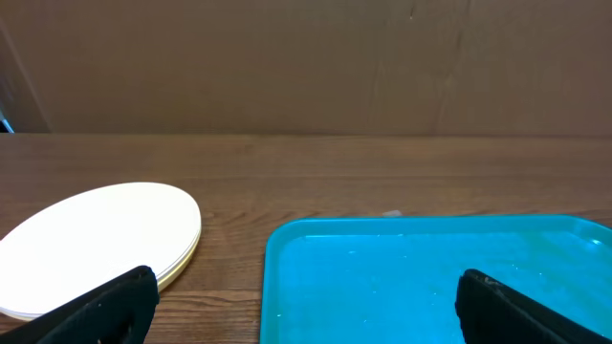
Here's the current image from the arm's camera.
To grab the tray at <361, 273>, do I steer left or right? right
am i left of the white plate at <124, 225> nope
In gripper-forward terms, how far away is the tray at <361, 273> from the tips (cm)? Number only. 16.5
Tell me whether the jaws would still fall short of the white plate at <124, 225> once pushed 9 cm along their axis. yep
